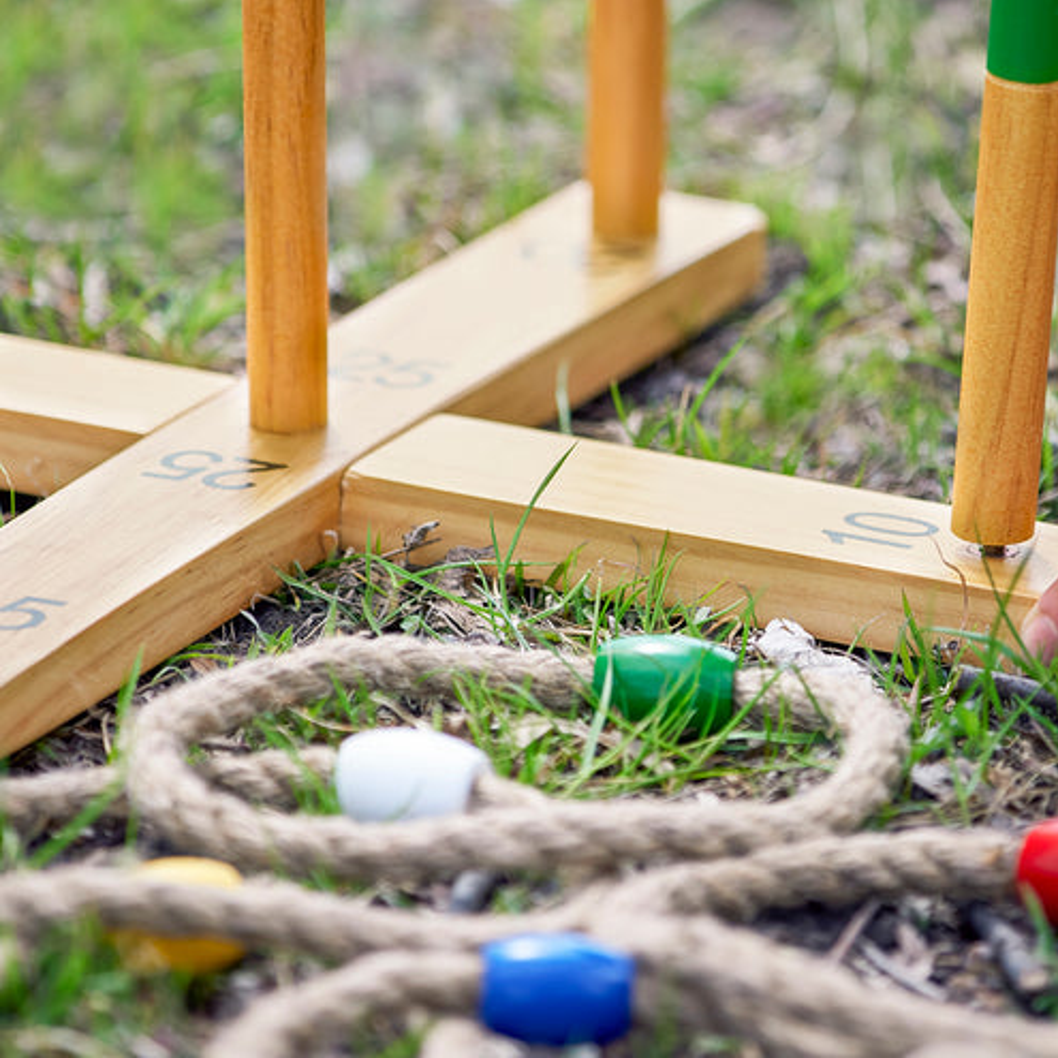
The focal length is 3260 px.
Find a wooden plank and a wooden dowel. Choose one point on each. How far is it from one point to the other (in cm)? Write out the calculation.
Wooden plank: at (693, 533), depth: about 67.2 cm
Wooden dowel: at (1016, 187), depth: about 63.7 cm
Offset in the image plane: about 9.5 cm
Depth offset = 67.2 - 63.7 = 3.5 cm
Total distance = sqrt(offset in the image plane^2 + depth offset^2) = sqrt(9.5^2 + 3.5^2) = 10.1 cm
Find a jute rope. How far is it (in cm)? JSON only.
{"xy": [499, 804], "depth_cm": 59.1}
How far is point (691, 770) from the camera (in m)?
0.61
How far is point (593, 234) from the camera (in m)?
0.82
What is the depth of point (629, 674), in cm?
62.5
